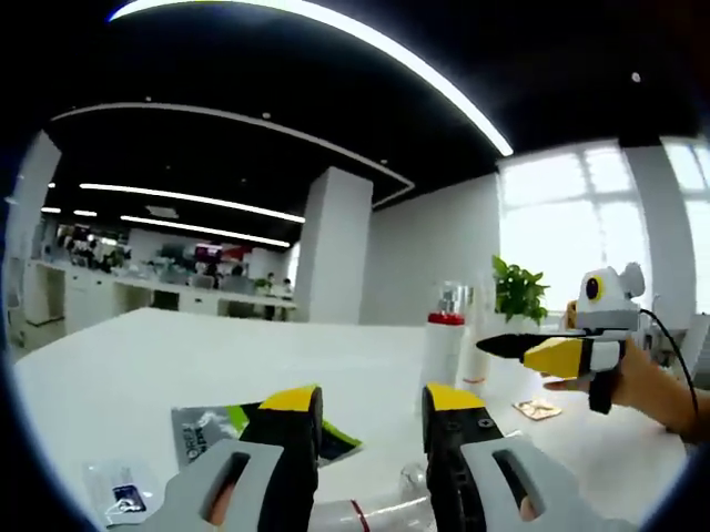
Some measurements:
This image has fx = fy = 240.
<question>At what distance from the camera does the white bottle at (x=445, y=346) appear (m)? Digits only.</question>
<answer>0.24</answer>
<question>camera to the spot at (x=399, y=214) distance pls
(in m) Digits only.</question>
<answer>3.71</answer>
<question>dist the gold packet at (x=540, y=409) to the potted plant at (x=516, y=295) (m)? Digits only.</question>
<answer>0.68</answer>
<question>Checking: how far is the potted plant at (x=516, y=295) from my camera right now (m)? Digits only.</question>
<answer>0.80</answer>
